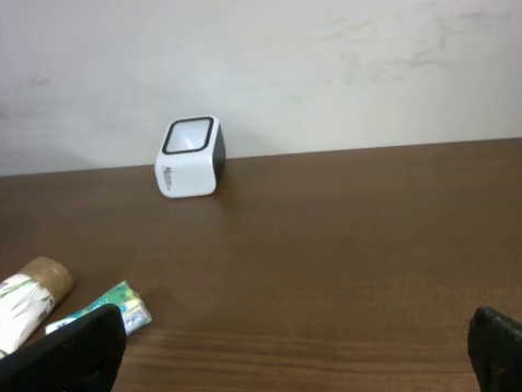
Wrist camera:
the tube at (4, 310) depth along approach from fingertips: 6.4 inches
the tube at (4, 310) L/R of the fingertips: Left
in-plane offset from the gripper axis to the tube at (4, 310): Left 10.1 inches; down 5.9 inches
